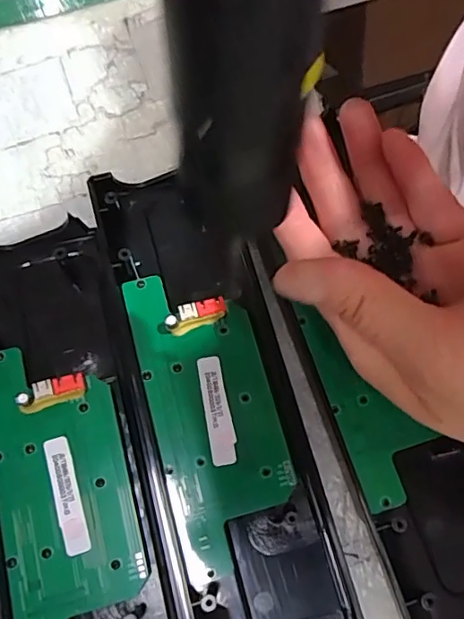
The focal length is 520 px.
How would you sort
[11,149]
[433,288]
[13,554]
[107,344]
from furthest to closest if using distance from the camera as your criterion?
[11,149], [107,344], [13,554], [433,288]

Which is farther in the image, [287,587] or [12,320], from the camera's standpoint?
[12,320]

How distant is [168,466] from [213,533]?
1.35 inches

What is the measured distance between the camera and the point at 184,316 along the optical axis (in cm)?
23.9

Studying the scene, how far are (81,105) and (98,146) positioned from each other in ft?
0.098

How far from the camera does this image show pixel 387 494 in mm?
216

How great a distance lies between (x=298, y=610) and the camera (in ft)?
0.668

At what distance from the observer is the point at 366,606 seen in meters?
0.208

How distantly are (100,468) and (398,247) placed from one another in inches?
5.96

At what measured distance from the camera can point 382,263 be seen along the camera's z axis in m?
0.189

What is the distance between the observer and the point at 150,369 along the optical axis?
0.235m

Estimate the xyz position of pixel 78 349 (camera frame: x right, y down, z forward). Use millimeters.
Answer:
(-73, 20, 247)

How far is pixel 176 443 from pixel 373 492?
89 millimetres

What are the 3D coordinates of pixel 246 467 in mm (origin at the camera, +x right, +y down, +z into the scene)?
(7, 69, 218)

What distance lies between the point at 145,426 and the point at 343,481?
9.3 cm

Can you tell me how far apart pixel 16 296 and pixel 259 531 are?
16.0cm

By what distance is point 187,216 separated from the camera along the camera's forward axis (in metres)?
0.271

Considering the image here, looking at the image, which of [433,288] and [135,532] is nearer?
[433,288]

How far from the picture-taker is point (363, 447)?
22.4 cm

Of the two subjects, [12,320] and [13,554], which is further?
[12,320]

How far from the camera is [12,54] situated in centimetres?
31.2

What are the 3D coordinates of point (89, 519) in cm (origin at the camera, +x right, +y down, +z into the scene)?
(-6.0, 8.8, 21.0)

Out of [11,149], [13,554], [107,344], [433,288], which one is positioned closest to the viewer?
[433,288]
